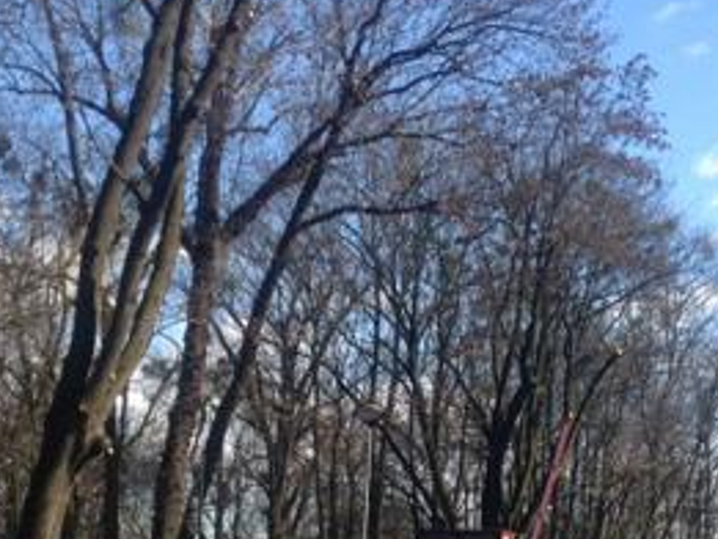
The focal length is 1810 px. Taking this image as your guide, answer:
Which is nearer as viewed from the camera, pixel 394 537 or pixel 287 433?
pixel 287 433

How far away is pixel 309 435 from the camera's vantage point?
55978 mm

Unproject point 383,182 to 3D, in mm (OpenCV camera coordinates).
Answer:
(521, -1796, 37830)

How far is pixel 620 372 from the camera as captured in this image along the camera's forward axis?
55.6 m

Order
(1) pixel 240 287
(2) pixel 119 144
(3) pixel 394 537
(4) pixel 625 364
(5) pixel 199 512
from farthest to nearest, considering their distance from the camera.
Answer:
(3) pixel 394 537 > (4) pixel 625 364 > (1) pixel 240 287 > (5) pixel 199 512 > (2) pixel 119 144

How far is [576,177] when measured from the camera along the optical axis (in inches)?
1546

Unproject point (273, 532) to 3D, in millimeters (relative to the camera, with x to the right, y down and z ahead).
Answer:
(-2359, 7275, 50171)

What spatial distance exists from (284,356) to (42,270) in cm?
1546

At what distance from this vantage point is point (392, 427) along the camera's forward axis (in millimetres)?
45087

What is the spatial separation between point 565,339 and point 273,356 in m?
8.68

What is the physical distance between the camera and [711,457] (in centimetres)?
6650

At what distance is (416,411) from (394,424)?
2281 millimetres

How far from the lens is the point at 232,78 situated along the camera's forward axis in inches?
1113

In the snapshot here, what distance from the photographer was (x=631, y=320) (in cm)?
5088

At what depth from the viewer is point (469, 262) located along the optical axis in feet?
140

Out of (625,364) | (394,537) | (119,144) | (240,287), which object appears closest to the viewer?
(119,144)

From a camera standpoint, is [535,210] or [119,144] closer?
[119,144]

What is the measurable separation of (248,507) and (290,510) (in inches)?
412

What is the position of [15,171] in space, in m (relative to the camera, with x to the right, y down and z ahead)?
(-6.65, -1.88, 35.74)

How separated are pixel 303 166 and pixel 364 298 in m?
16.7

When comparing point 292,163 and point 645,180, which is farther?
point 645,180

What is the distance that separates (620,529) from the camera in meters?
67.1

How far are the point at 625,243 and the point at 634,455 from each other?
69.2 feet
